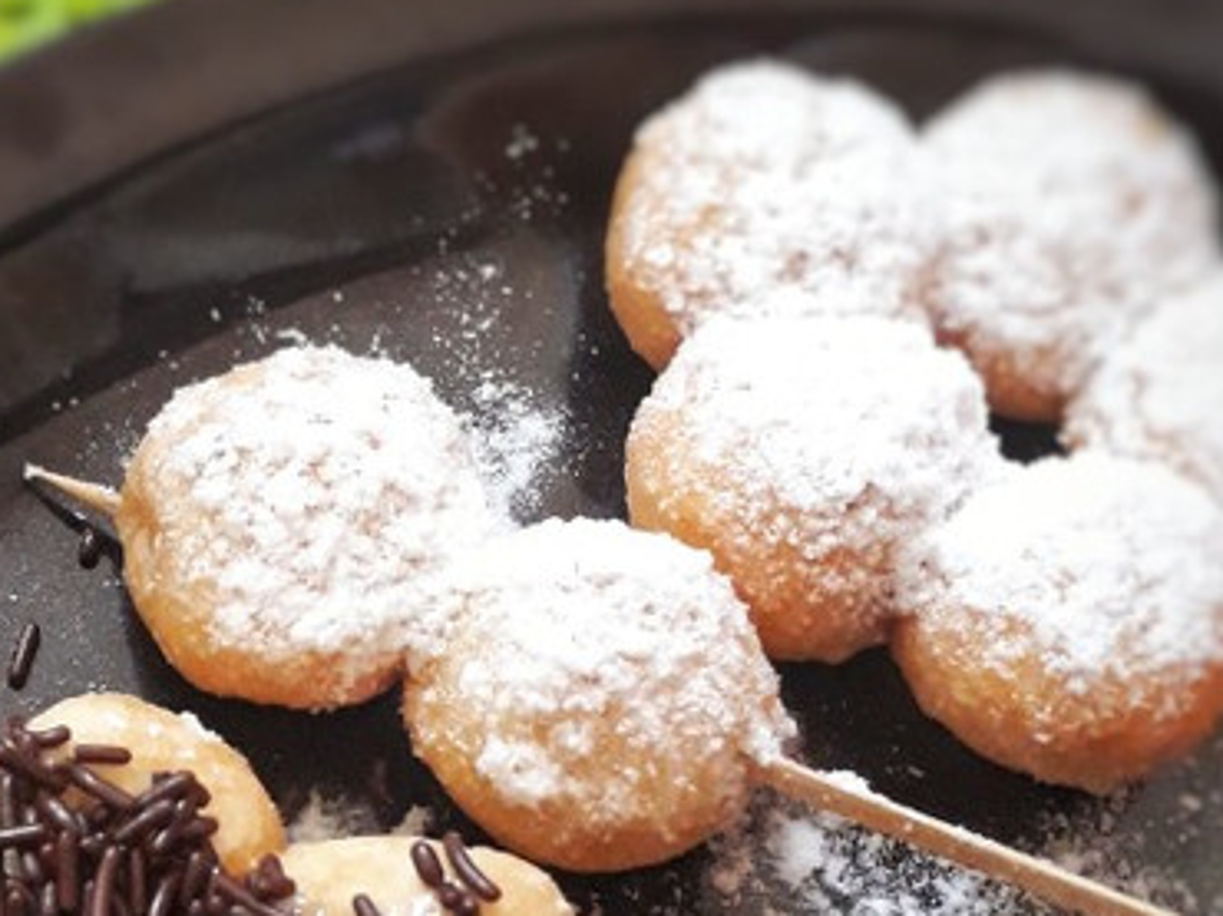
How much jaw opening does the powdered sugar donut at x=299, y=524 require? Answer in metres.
0.033 m
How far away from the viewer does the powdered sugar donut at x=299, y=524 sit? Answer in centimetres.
30.4 cm
